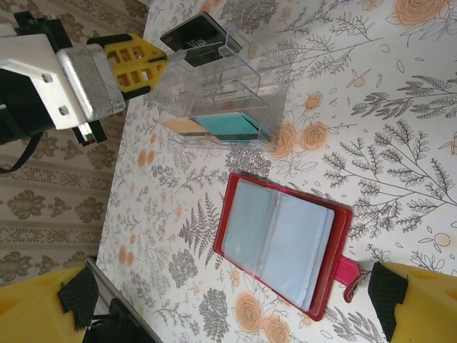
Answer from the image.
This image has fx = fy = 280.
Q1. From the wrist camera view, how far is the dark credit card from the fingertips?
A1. The gap is 252 mm.

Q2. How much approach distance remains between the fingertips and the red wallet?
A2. 112 mm or so.

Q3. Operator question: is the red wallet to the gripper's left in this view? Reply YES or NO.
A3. NO

